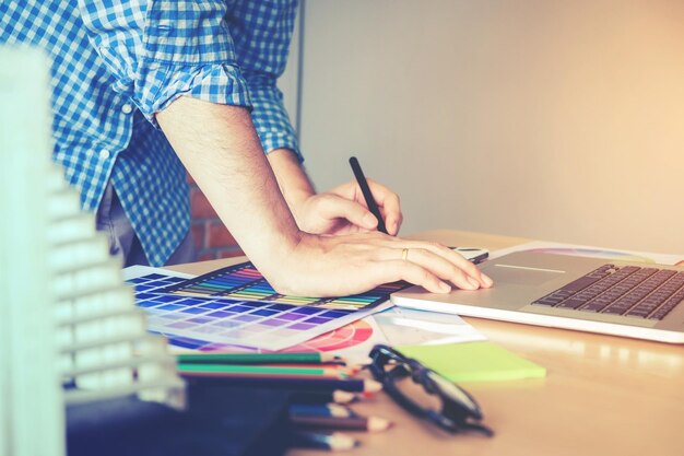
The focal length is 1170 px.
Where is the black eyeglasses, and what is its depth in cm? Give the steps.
Pixel: (425, 392)
Edge pixels: (370, 355), (493, 434)
Size in the image = sqrt((493 - 370)^2 + (434 - 355)^2) = 146 px
Physical size ≈ 9.5 cm
Depth = focal length * physical size / size in the image = 1170 * 9.5 / 146 = 76.1 cm
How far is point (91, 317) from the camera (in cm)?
59.9
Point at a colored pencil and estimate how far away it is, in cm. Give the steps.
Pixel: (297, 383)
Edge pixels: (184, 374), (380, 387)
Size in the image = sqrt((380 - 184)^2 + (387 - 374)^2) = 196 px
Physical size ≈ 12.8 cm
Depth = focal length * physical size / size in the image = 1170 * 12.8 / 196 = 76.4 cm
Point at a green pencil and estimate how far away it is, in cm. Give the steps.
Pixel: (260, 370)
Edge pixels: (177, 367), (345, 374)
Size in the image = sqrt((345 - 177)^2 + (374 - 367)^2) = 168 px
Physical size ≈ 11.0 cm
Depth = focal length * physical size / size in the image = 1170 * 11.0 / 168 = 76.6 cm
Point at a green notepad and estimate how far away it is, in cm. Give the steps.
Pixel: (474, 362)
Edge pixels: (397, 348), (545, 371)
Size in the image = sqrt((545 - 397)^2 + (371 - 348)^2) = 150 px
Physical size ≈ 11.2 cm
Depth = focal length * physical size / size in the image = 1170 * 11.2 / 150 = 87.4 cm
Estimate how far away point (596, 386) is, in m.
0.84
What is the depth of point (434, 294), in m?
1.07
